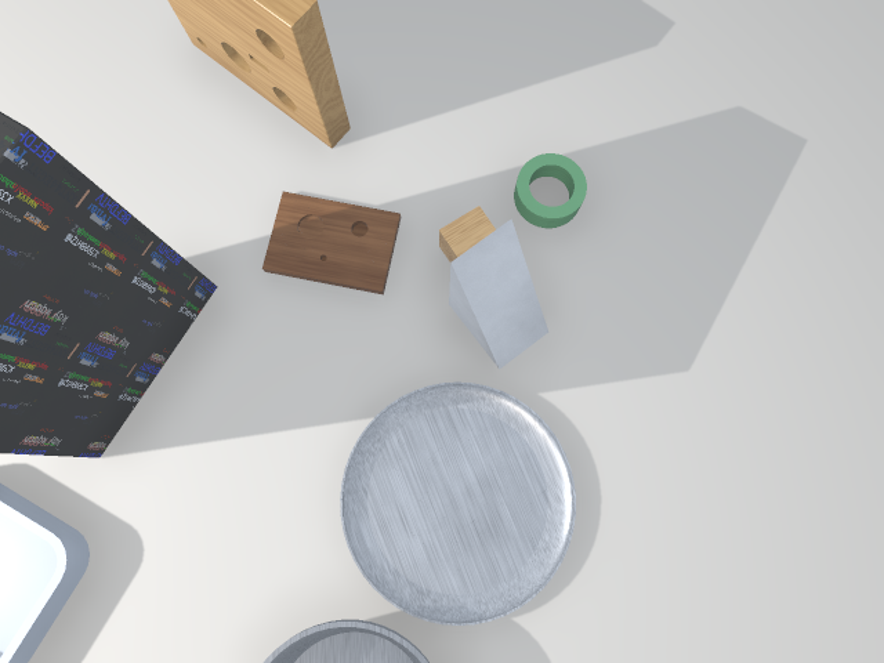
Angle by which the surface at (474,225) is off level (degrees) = 0 deg
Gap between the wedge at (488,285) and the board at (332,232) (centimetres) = 5 cm
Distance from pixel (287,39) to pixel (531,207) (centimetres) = 19 cm
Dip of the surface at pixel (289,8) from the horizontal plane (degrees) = 0 deg
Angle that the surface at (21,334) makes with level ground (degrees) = 90 deg
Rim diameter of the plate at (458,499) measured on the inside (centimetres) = 15 cm
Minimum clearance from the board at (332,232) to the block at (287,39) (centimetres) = 4 cm
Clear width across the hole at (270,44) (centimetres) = 2 cm
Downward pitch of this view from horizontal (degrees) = 78 deg
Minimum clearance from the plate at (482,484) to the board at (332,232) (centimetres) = 7 cm
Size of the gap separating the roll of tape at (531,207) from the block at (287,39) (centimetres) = 13 cm
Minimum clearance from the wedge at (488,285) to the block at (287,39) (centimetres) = 15 cm
